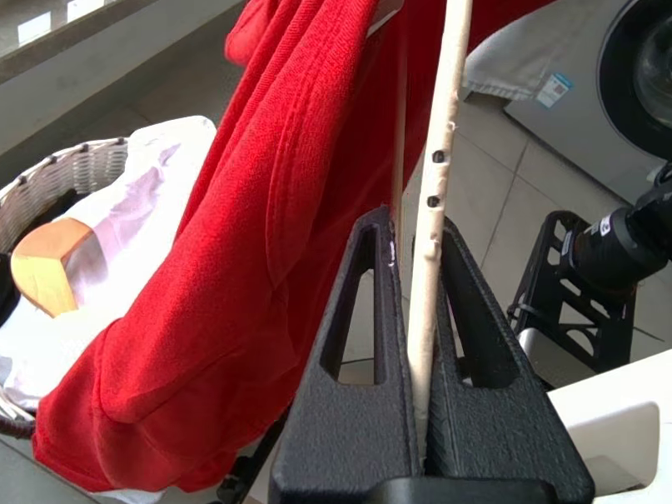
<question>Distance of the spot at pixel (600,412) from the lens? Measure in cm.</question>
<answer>40.1 cm.</answer>
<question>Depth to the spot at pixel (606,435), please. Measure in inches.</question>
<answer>16.0 in.</answer>
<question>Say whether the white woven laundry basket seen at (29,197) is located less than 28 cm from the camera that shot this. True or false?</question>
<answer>False.</answer>
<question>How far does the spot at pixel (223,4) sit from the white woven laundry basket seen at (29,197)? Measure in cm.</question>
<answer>85.8 cm.</answer>
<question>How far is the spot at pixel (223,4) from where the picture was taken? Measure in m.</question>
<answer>1.291 m.</answer>
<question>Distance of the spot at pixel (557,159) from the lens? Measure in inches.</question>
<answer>65.9 in.</answer>
